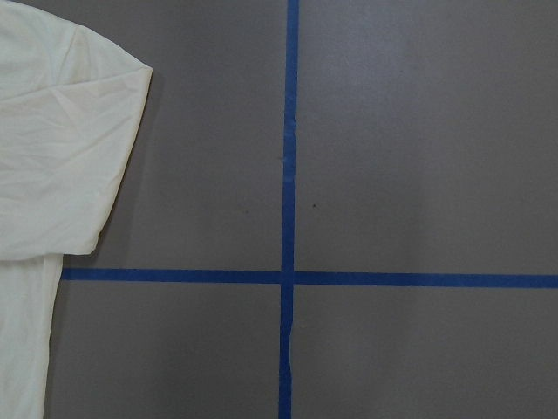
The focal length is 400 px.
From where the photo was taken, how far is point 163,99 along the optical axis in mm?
341

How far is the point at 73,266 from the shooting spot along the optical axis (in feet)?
1.08

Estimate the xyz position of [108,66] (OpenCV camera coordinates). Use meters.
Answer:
(-0.146, -0.120, 0.343)

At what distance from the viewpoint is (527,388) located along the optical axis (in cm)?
29.4

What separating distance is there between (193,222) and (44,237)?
118 millimetres

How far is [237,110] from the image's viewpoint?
335mm

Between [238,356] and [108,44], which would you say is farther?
[108,44]

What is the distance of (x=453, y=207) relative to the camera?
312mm

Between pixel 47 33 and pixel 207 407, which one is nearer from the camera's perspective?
pixel 207 407

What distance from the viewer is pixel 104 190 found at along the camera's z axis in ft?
1.06

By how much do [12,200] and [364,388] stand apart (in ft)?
1.05

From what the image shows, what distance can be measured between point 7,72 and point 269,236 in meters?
0.28

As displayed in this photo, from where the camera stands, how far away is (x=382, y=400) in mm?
301

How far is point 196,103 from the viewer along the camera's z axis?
338 mm

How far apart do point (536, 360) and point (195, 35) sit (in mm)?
371

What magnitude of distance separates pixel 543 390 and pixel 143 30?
427mm

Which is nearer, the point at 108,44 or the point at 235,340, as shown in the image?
the point at 235,340

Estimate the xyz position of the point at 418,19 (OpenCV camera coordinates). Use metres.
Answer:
(0.114, -0.155, 0.331)

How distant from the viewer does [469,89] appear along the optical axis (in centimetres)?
32.1

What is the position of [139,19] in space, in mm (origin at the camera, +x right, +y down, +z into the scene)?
(-123, -164, 351)

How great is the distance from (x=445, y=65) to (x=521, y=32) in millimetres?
66
